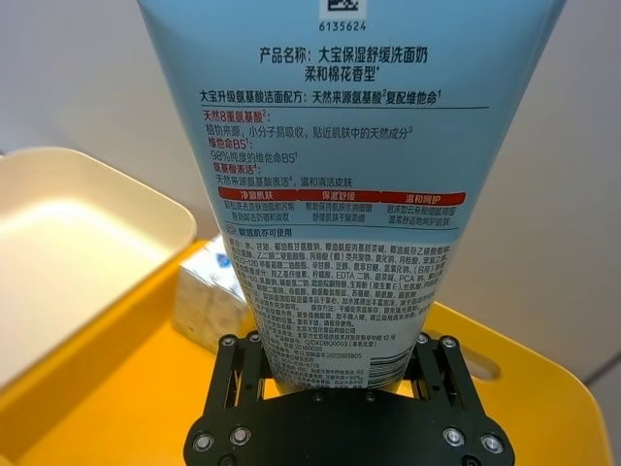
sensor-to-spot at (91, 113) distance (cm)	42.4
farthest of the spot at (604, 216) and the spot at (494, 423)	spot at (604, 216)
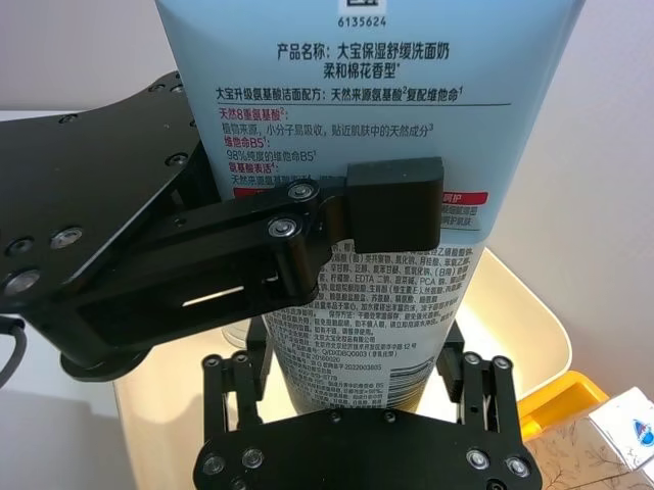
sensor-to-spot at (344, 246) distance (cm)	8.5
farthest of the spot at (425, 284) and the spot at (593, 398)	spot at (593, 398)
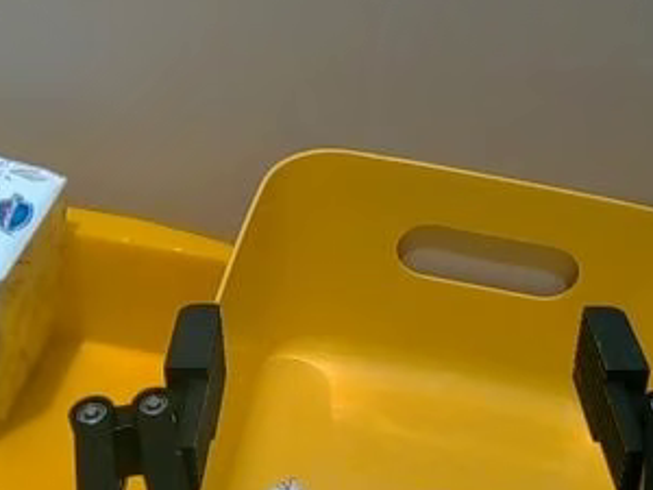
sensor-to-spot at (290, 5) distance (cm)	31.5
